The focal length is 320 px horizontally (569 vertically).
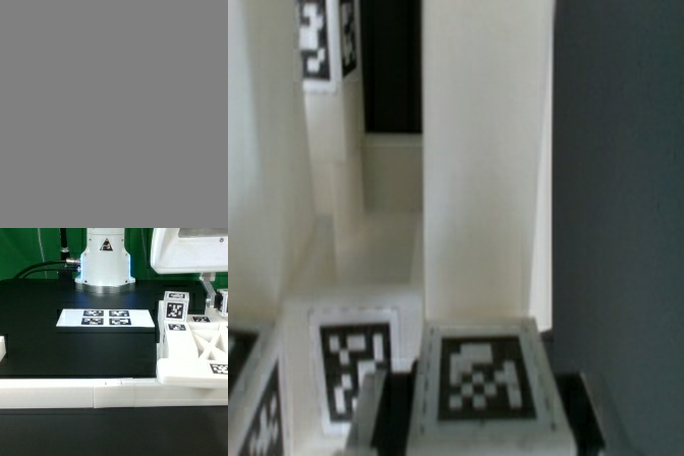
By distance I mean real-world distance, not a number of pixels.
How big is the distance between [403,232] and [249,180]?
93mm

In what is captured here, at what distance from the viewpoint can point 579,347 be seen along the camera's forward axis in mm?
213

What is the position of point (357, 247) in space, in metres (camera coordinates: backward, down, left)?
(-0.157, 0.006, 0.050)

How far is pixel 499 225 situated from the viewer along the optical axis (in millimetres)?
84

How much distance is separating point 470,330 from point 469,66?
0.113 ft

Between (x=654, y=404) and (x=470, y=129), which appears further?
(x=654, y=404)

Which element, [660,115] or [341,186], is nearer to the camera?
[341,186]

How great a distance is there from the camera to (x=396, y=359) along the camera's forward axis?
9.3 centimetres

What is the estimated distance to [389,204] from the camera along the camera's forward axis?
0.598 feet

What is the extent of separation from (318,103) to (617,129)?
158mm

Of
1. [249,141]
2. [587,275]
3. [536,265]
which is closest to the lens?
[249,141]

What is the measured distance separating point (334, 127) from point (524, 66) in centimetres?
10.1

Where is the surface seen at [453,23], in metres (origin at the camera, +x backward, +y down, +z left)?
(-0.072, -0.025, 0.001)

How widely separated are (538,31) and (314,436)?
90 millimetres

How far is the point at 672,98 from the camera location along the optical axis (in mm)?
182

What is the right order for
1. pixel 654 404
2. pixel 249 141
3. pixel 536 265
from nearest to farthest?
pixel 249 141 → pixel 536 265 → pixel 654 404

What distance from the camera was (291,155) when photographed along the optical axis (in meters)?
0.096

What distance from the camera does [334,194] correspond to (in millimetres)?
152

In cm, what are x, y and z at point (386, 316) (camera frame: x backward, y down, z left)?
(-8.9, 1.4, 2.0)

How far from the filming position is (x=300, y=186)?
4.00 inches

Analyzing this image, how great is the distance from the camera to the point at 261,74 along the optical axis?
0.260ft

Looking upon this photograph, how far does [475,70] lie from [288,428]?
7.8 cm

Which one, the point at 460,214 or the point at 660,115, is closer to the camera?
the point at 460,214
